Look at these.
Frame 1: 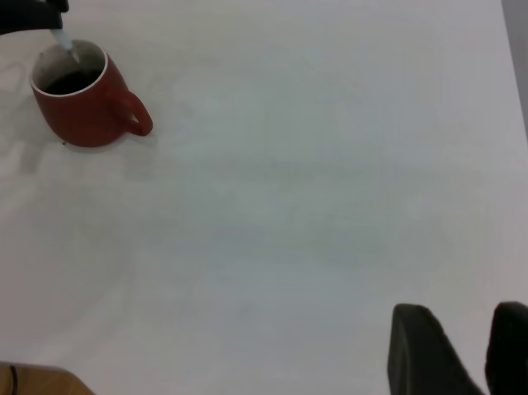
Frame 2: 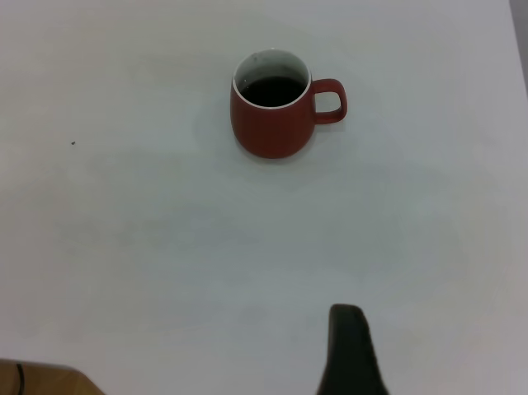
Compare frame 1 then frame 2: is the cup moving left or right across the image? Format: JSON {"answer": "right"}
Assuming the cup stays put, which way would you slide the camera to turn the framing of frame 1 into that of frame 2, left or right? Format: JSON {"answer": "left"}
